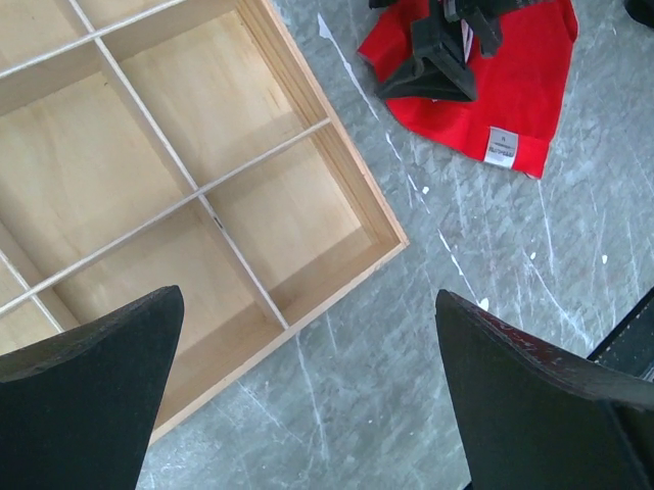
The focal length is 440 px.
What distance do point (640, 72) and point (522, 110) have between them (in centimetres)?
22.1

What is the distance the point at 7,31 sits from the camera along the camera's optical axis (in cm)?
28.6

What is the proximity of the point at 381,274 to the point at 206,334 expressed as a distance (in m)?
0.153

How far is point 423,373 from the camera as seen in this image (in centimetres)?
39.6

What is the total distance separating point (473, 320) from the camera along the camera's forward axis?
0.113 m

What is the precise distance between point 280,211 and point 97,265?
0.136m

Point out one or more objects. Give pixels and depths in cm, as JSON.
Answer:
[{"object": "underwear", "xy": [507, 97], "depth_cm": 42.1}]

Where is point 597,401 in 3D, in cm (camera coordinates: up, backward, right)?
(-2.2, -6.1, 3.8)

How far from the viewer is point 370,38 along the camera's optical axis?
369mm

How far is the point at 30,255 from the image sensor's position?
0.287 metres

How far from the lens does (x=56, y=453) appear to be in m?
0.081

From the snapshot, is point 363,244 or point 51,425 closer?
point 51,425

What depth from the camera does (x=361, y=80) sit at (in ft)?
1.252

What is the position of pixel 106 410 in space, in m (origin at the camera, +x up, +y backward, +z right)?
(-0.038, -0.099, -0.050)

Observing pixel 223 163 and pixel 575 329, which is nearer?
pixel 223 163

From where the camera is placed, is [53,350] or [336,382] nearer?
[53,350]

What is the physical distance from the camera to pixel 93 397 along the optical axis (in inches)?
3.65

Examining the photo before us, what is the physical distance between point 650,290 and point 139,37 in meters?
0.593
